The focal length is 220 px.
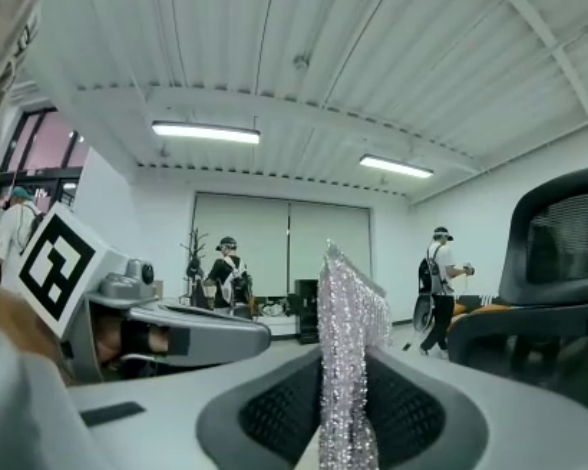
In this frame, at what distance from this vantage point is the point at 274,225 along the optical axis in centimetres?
407.4

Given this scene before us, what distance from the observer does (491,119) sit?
1723 mm

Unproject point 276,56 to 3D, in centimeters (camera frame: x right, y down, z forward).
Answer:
(-23.6, -153.4, 162.1)

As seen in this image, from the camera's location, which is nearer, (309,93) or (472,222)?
(309,93)

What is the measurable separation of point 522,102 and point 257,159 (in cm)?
368.3

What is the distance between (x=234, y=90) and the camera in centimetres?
206.0

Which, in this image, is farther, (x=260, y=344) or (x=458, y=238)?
(x=458, y=238)

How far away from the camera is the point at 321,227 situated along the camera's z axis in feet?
13.767

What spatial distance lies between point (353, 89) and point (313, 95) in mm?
418

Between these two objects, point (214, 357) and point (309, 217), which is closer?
point (214, 357)

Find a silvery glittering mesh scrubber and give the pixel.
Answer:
[349,367]

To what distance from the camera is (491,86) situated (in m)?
1.324

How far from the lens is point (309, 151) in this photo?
309.6cm

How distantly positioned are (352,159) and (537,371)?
11.126 ft

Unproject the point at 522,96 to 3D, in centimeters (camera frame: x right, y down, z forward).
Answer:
(229.1, -155.9, 123.9)

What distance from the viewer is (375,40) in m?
1.313

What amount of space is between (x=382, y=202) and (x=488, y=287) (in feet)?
8.719

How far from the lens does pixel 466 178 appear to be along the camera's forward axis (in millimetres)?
2778
